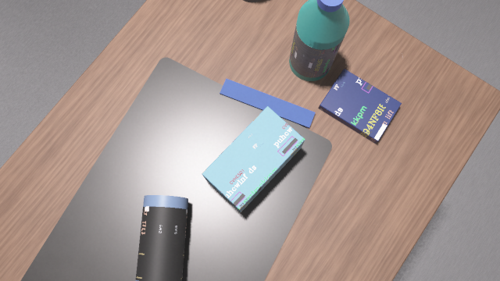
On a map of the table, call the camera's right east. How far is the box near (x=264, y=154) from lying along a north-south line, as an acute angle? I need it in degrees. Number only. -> 44
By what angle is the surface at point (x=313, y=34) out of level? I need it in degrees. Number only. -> 63
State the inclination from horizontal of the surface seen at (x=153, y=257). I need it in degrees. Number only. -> 7
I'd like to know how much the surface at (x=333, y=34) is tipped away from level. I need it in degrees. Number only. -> 62
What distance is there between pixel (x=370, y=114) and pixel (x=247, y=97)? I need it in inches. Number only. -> 7
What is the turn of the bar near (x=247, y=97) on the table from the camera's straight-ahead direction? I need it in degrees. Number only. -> 67
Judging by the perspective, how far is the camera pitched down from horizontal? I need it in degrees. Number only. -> 77
